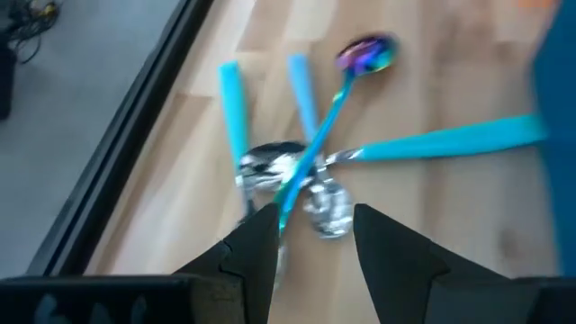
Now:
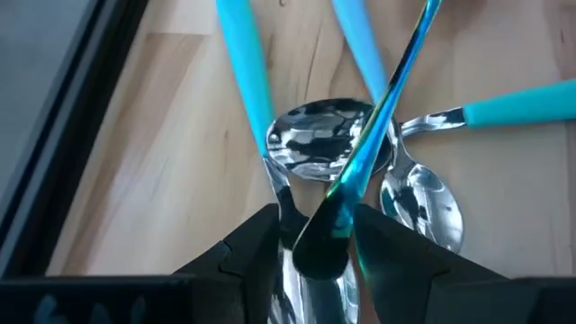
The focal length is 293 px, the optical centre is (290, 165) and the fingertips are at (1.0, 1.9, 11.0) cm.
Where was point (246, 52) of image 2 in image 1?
[235, 110]
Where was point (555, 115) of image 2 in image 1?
[419, 154]
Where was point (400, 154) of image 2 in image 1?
[323, 176]
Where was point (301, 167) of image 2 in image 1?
[260, 181]
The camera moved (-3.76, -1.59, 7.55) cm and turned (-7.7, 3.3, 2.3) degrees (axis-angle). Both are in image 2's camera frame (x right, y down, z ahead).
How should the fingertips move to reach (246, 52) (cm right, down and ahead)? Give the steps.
Same point in image 1: (235, 110)
Lens distortion: small
Corrected for the turn = (235, 110) rotated by (7.7, -3.3, -2.3) degrees = (212, 70)
Disparity in x = 212 - 246 = -34 px
Pixels from centre = 212 - 290 = -78 px
Depth = (focal length * move right - pixels from centre * move ahead) / disparity = (293 * (-3.76) - (-78) * 7.55) / (-34) = (-1101.68 - (-588.9)) / (-34) = -512.78 / (-34) = 15.1 cm
Right of the camera = (x - centre x) * depth / focal length = (246 - 290) * 15.1 / 293 = -2.3 cm
Down from the camera = (y - centre y) * depth / focal length = (52 - 165) * 15.1 / 293 = -5.8 cm
From the fingertips = (right, down, depth) - fingertips = (-2.3, -5.8, 15.1) - (1.0, 1.9, 11.0) = (-3.3, -7.7, 4.1) cm
Would the fingertips close on that exact spot? no
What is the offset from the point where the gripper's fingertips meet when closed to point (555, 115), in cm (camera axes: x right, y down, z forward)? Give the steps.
Same point in image 1: (419, 154)
Lens distortion: small
Corrected for the turn = (419, 154) rotated by (7.7, -3.3, -2.3) degrees = (400, 110)
Disparity in x = 400 - 555 = -155 px
Pixels from centre = 400 - 290 = 110 px
Depth = (focal length * move right - pixels from centre * move ahead) / disparity = (293 * (-3.76) - 110 * 7.55) / (-155) = (-1101.68 - 830.5) / (-155) = -1932.18 / (-155) = 12.5 cm
Right of the camera ~ 11.5 cm
Down from the camera ~ -2.1 cm
From the fingertips = (right, down, depth) - fingertips = (11.5, -2.1, 12.5) - (1.0, 1.9, 11.0) = (10.5, -4.0, 1.5) cm
Would the fingertips close on that exact spot? no
